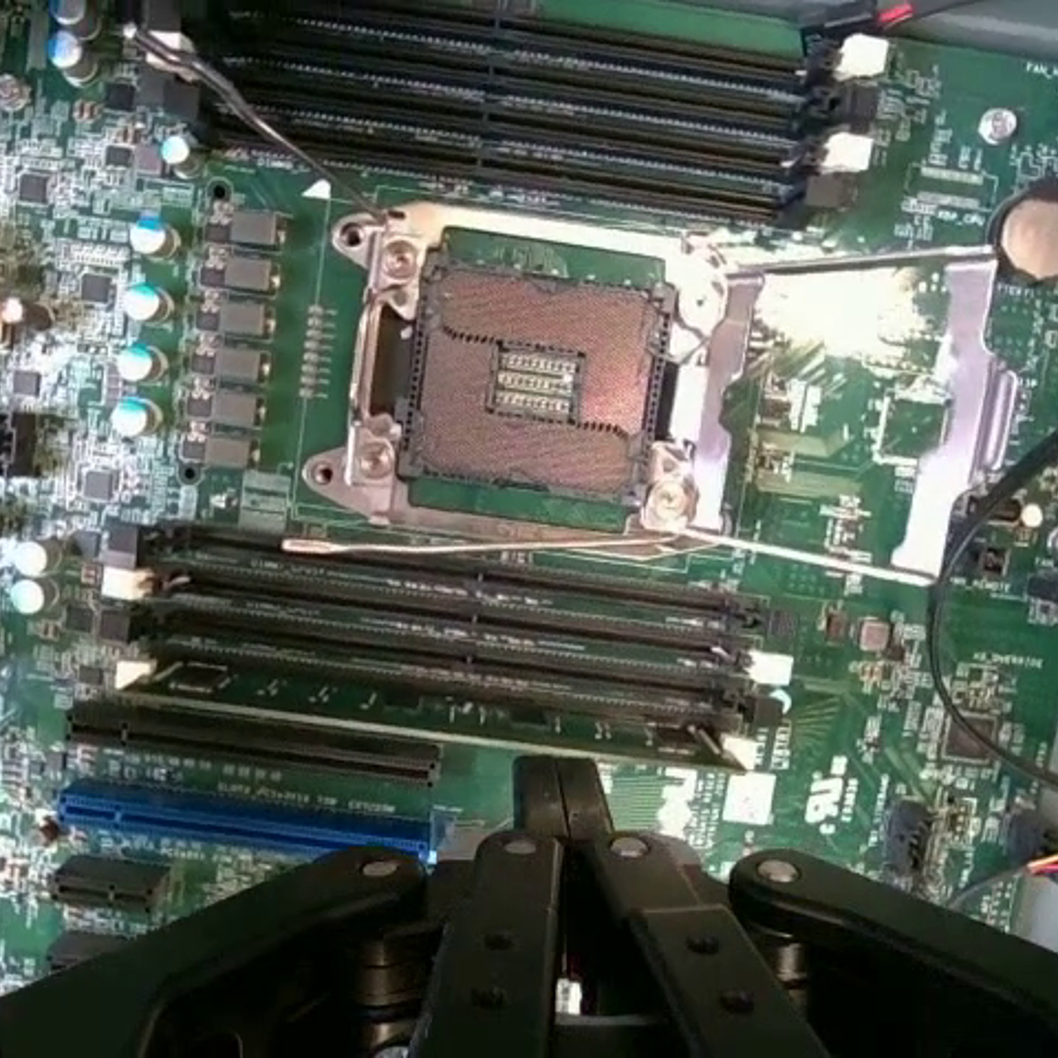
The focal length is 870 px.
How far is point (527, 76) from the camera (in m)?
0.198
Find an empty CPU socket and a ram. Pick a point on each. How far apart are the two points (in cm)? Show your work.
Empty CPU socket: pixel (525, 373), depth ≈ 20.5 cm
Ram: pixel (426, 706), depth ≈ 20.0 cm
Offset in the image plane ≈ 8.1 cm
Depth offset = 20.5 - 20.0 = 0.5 cm
Distance = sqrt(offset in the image plane^2 + depth offset^2) = sqrt(8.1^2 + 0.5^2) = 8.1 cm
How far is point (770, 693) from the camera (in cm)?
20.7
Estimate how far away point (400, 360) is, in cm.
20.5
